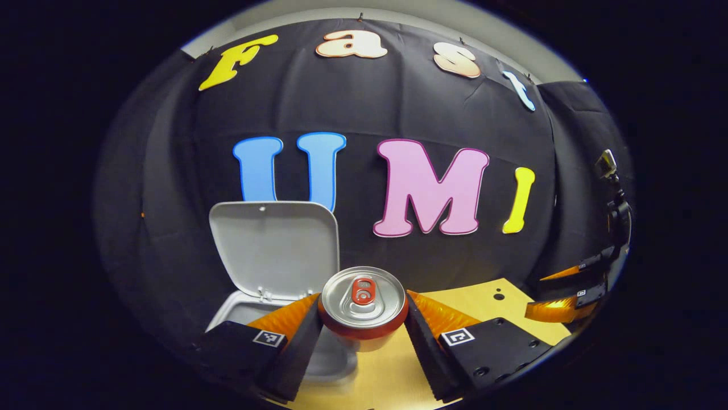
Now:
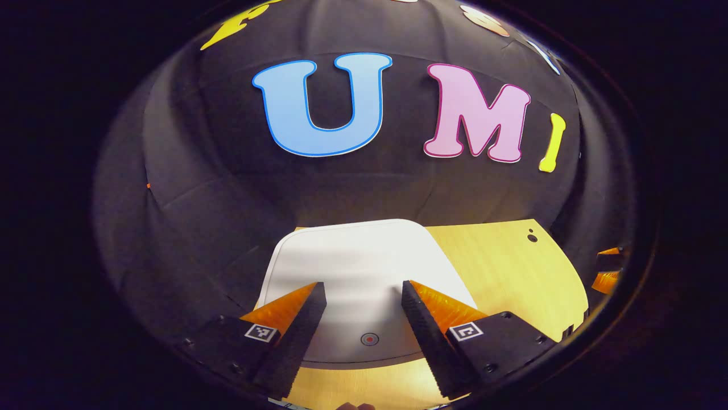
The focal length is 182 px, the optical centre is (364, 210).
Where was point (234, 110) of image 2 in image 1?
[219, 175]
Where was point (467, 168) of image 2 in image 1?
[419, 243]
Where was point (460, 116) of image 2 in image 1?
[408, 195]
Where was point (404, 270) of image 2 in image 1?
hidden
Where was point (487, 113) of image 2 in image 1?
[437, 187]
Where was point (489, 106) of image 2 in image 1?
[439, 180]
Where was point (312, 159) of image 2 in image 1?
hidden
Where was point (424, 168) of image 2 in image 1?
[375, 246]
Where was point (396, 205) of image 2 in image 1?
hidden
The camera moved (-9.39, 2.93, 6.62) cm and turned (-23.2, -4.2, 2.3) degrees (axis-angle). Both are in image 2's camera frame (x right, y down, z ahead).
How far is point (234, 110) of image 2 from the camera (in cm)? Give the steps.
Match in image 1: (219, 175)
Lens distortion: too large to triangulate
Depth by eye ≈ 33.3 cm
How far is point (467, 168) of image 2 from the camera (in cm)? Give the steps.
Match in image 1: (419, 243)
Lens distortion: too large to triangulate
Depth by eye ≈ 47.6 cm
